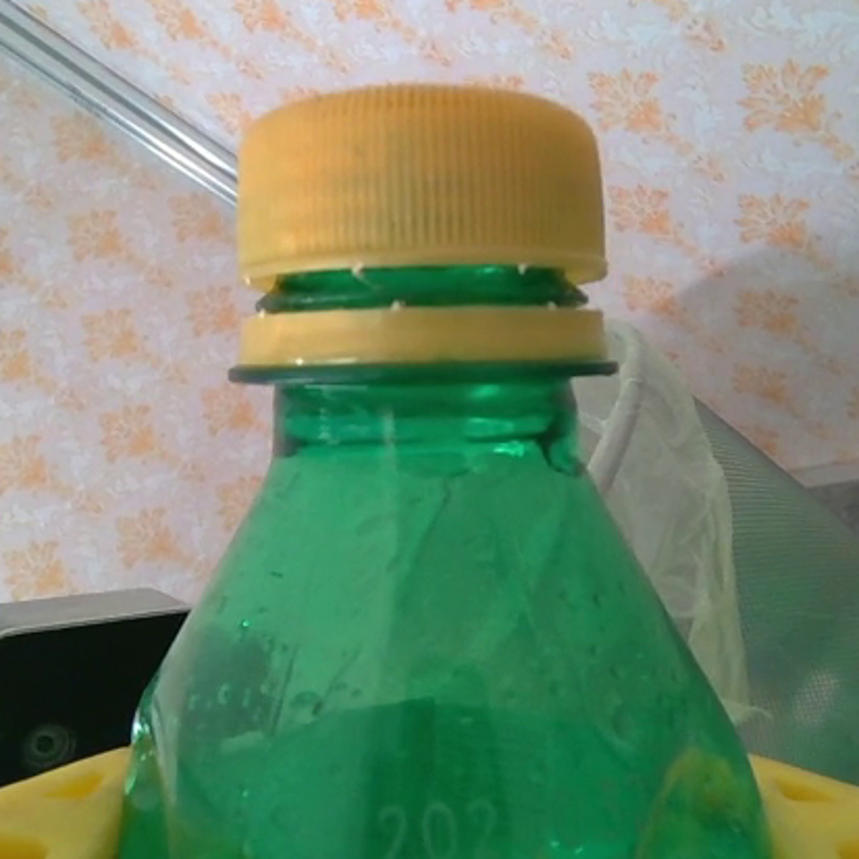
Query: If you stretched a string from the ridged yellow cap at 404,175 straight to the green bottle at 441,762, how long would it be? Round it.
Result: 0.05 m
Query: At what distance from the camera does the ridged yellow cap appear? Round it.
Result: 0.07 m
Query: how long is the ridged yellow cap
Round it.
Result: 0.03 m
